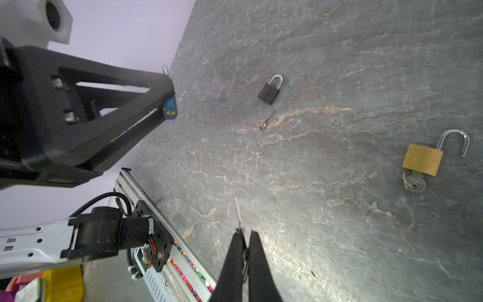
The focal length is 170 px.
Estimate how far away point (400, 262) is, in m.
0.17
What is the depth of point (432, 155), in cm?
16.3
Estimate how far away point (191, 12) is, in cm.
67.0
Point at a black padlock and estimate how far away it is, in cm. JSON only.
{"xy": [269, 92], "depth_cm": 30.1}
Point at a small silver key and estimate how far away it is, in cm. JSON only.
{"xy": [262, 124], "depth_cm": 29.9}
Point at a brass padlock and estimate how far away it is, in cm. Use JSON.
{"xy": [423, 157], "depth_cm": 16.7}
